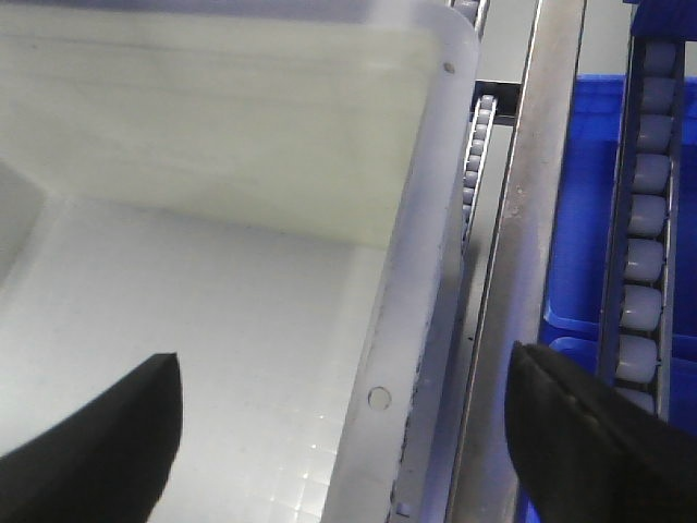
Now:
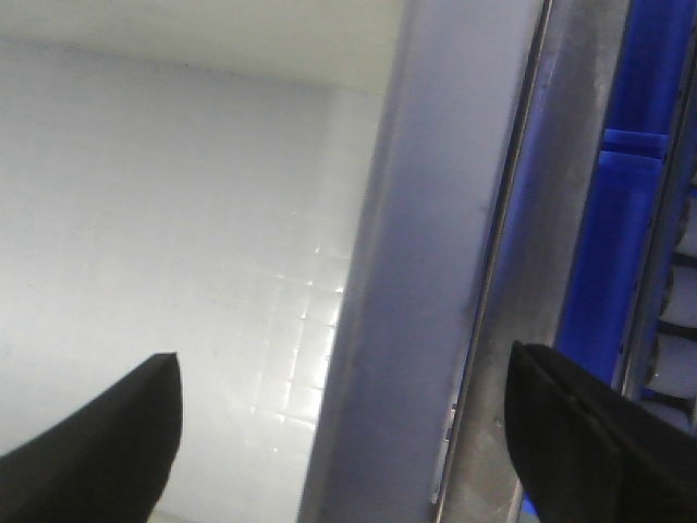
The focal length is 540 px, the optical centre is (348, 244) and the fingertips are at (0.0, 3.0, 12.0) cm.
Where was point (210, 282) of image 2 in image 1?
[246, 388]
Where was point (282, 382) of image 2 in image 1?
[299, 481]
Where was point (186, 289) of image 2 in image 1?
[225, 393]
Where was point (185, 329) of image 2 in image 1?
[220, 427]
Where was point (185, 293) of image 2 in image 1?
[224, 396]
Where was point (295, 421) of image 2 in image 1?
[307, 516]
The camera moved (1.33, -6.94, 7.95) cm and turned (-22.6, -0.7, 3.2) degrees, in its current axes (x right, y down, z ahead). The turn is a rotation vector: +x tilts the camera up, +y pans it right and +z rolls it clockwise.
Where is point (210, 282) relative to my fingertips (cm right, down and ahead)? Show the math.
Match in image 1: (246, 388)
Lens distortion: small
With the camera's turn undone = (246, 388) rotated by (22.6, 0.7, -3.2) degrees = (258, 176)
Shift in y = 176 - 282 = -106 px
Pixels from centre = 176 - 244 = -68 px
Depth = (focal length × move down - pixels from centre × move ahead) / shift = (540 × (-6.94) - (-68) × 7.95) / (-106) = (-3747.6 - (-540.6)) / (-106) = -3207 / (-106) = 30.3 cm
Right of the camera = (x - centre x) × depth / focal length = (210 - 348) × 30.3 / 540 = -7.7 cm
Down from the camera = (y - centre y) × depth / focal length = (282 - 244) × 30.3 / 540 = 2.1 cm
From the fingertips = (right, down, depth) - fingertips = (-7.7, 2.1, 30.3) - (0.0, 3.0, 12.0) = (-7.7, -0.9, 18.3) cm
Between the fingers? no
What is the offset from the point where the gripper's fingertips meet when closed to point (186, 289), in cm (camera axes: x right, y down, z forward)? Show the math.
Match in image 1: (225, 393)
Lens distortion: small
With the camera's turn undone = (225, 393) rotated by (22.6, 0.7, -3.2) degrees = (238, 182)
Shift in y = 182 - 289 = -107 px
Pixels from centre = 182 - 244 = -62 px
Depth = (focal length × move down - pixels from centre × move ahead) / shift = (540 × (-6.94) - (-62) × 7.95) / (-107) = (-3747.6 - (-492.9)) / (-107) = -3254.7 / (-107) = 30.4 cm
Right of the camera = (x - centre x) × depth / focal length = (186 - 348) × 30.4 / 540 = -9.1 cm
Down from the camera = (y - centre y) × depth / focal length = (289 - 244) × 30.4 / 540 = 2.5 cm
From the fingertips = (right, down, depth) - fingertips = (-9.1, 2.5, 30.4) - (0.0, 3.0, 12.0) = (-9.1, -0.5, 18.4) cm
Between the fingers? no
